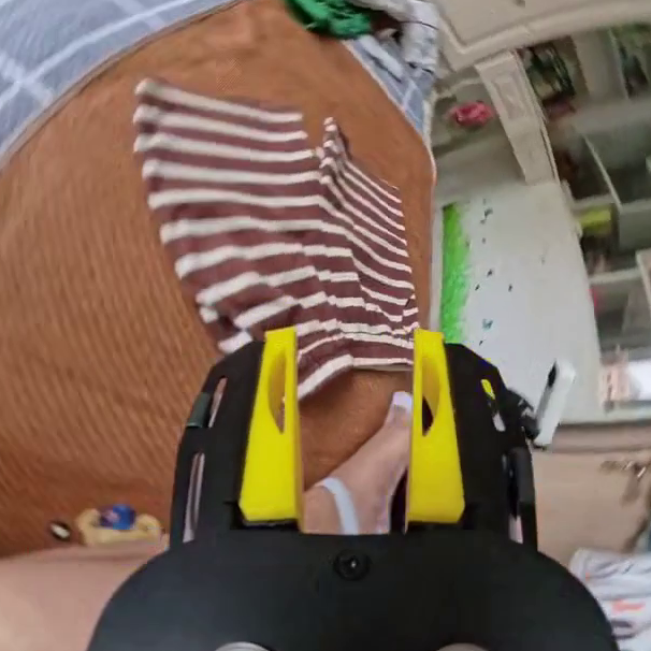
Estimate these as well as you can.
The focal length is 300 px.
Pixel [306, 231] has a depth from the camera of 49.1 centimeters.
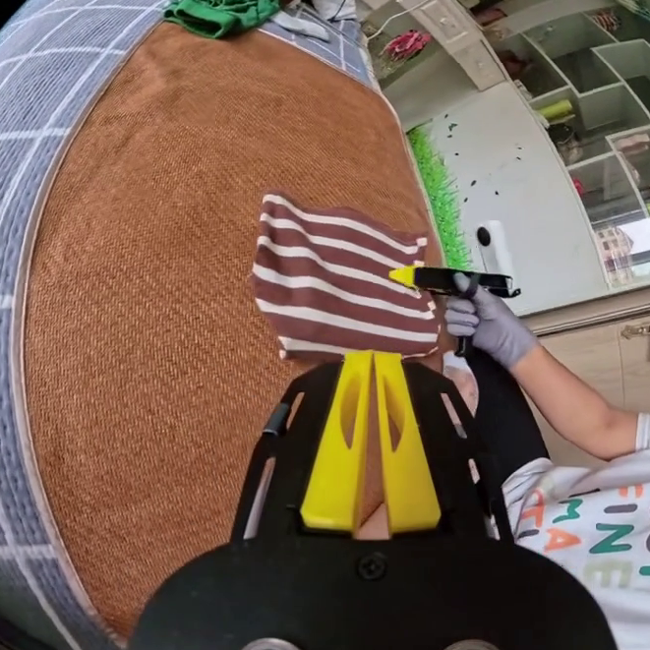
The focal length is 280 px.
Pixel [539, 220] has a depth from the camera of 135.3 centimeters.
